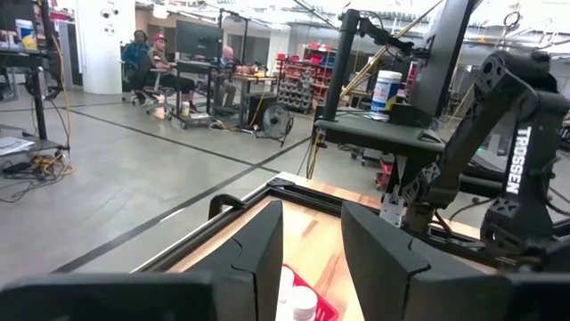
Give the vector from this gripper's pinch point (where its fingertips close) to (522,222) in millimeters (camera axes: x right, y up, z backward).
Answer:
(305, -60, -273)

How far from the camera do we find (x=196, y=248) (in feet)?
1.684

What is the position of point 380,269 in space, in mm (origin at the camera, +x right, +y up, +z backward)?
(23, -26, -72)

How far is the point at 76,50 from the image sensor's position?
16.010 feet

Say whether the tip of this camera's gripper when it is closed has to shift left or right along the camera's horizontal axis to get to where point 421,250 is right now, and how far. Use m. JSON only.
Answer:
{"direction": "right", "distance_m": 0.021}

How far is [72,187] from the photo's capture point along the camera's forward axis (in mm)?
2317

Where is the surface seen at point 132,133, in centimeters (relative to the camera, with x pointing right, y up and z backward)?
(-207.1, 40.1, -382.7)

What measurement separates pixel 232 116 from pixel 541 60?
4521 millimetres

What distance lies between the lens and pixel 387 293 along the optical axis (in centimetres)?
6.8

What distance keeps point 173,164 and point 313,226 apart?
2.701m

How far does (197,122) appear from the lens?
4465 mm

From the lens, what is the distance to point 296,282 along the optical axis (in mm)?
395

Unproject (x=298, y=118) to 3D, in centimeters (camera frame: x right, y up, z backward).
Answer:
(21.6, 86.4, -552.4)

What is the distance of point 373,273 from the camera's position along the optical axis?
0.076m

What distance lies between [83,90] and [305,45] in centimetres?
408.1

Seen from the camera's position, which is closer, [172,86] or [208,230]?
[208,230]

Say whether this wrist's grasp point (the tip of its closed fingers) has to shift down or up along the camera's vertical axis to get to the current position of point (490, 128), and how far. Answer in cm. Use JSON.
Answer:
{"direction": "up", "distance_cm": 7.7}

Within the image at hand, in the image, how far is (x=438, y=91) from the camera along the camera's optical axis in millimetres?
947

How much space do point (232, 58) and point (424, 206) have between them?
447.0 centimetres

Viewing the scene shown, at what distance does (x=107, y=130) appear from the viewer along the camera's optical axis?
3.757 m

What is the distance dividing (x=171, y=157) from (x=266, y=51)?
9.229ft

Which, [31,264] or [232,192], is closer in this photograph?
[31,264]

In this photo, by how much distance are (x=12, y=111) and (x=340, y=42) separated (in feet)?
15.037

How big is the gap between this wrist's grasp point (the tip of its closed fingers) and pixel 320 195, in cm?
66.0

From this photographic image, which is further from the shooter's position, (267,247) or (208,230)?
(208,230)

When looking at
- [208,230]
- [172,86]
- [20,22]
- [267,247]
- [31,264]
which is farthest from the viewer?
[172,86]

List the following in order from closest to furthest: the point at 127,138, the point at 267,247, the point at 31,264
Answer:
1. the point at 267,247
2. the point at 31,264
3. the point at 127,138
